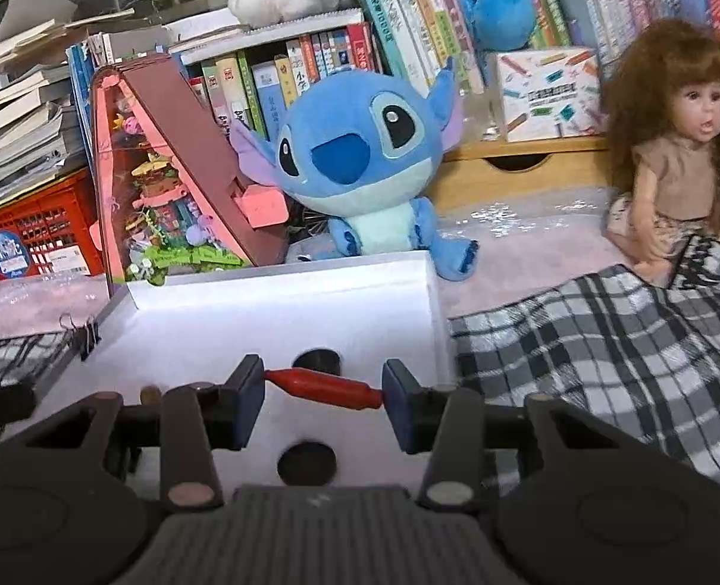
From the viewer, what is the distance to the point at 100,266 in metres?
0.487

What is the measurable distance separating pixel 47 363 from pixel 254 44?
15.12 inches

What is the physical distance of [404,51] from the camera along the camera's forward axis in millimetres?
433

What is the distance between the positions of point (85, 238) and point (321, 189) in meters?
0.328

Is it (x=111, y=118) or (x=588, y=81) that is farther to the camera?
(x=588, y=81)

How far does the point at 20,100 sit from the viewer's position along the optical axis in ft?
1.191

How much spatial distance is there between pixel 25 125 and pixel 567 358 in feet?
1.934

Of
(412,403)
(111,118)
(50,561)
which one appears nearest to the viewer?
(50,561)

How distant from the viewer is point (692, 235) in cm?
33.5

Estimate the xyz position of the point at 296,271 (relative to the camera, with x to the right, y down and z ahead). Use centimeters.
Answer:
(-5.5, -1.8, 38.1)

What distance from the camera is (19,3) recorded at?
0.353 metres

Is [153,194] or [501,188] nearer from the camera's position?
[153,194]

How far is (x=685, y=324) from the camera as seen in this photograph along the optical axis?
26.3 centimetres

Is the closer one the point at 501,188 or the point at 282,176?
the point at 282,176

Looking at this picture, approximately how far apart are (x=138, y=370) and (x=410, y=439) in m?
0.298

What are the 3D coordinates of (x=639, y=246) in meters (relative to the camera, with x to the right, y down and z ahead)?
(0.256, -0.037, 0.344)

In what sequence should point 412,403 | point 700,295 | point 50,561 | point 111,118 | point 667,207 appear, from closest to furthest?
point 50,561
point 412,403
point 700,295
point 111,118
point 667,207

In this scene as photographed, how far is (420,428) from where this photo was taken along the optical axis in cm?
9.5

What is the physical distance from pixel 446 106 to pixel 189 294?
292 mm

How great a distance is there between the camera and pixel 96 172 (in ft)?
1.105

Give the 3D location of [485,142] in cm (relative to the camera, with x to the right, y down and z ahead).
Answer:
(13.5, -15.6, 43.9)

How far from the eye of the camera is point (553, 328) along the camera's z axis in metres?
0.286

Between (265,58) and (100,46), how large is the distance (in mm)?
192
